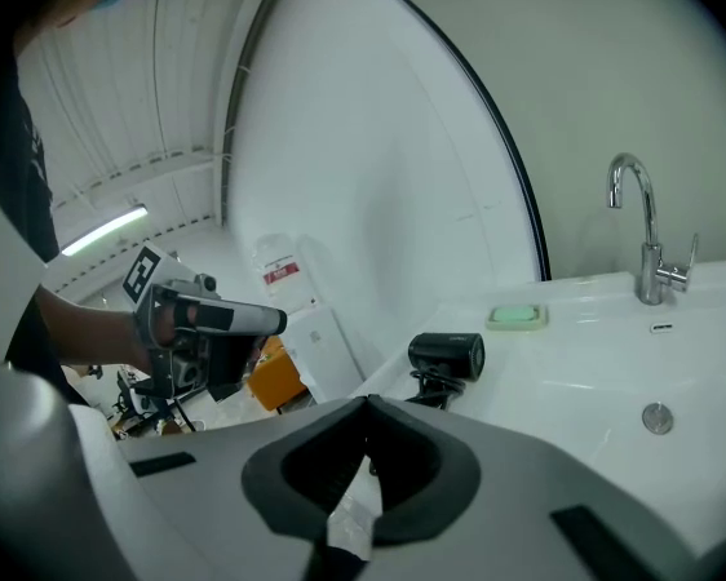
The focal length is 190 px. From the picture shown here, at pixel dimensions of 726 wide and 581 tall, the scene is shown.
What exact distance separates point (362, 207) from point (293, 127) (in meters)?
0.610

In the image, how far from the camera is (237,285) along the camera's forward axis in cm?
305.2

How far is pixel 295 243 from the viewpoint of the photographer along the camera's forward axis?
121.0 centimetres

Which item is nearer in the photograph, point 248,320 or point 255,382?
point 248,320

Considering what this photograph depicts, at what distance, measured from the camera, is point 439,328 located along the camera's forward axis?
45.4cm

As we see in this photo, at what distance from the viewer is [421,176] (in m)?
0.472

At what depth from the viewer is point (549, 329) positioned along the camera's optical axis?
273 mm

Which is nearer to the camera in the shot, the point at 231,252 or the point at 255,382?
the point at 255,382

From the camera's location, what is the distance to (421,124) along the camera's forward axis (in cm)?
40.2

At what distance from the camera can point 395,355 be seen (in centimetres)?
38.7

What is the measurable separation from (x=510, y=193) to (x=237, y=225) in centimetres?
297.1

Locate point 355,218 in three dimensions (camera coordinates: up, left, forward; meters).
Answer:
(0.274, 0.028, 0.723)

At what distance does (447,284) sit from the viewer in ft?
1.796

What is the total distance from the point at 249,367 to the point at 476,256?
518 millimetres

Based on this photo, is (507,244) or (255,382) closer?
(507,244)

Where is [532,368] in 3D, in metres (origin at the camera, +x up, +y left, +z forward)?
(-0.131, -0.286, 0.249)

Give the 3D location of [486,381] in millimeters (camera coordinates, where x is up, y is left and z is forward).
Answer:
(-157, -213, 282)

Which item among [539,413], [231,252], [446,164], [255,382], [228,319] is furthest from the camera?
[231,252]

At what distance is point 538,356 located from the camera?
0.846ft

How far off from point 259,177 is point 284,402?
1784 mm

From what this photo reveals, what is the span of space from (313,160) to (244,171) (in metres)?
1.230

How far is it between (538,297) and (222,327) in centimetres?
54.4

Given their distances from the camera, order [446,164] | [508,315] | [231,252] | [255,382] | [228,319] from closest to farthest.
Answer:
[228,319] → [508,315] → [446,164] → [255,382] → [231,252]
